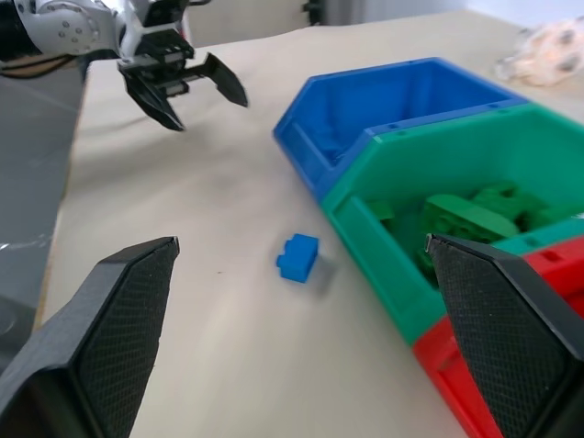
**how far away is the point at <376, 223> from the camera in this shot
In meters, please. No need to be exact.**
approx. 0.23 meters

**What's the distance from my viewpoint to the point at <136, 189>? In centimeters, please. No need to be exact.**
approx. 35 centimeters

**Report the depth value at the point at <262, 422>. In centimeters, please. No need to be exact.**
approx. 19 centimeters

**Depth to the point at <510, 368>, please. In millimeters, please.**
approx. 68 millimeters

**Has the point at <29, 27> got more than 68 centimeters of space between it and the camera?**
nope

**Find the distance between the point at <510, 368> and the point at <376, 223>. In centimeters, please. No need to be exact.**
approx. 16 centimeters

